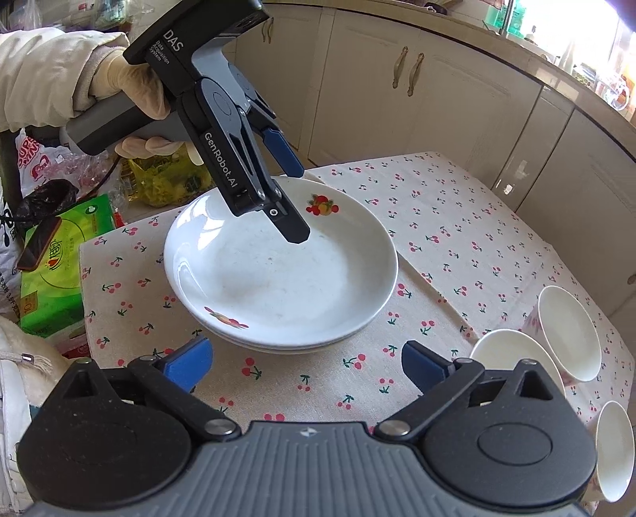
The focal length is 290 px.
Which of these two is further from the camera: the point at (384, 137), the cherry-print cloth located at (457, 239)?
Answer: point at (384, 137)
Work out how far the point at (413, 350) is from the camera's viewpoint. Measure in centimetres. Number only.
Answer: 12.2
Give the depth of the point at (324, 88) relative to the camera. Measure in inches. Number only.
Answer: 38.3
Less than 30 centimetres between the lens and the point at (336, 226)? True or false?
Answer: True.
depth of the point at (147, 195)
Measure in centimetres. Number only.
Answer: 101.3
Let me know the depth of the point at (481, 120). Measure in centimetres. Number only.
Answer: 57.2
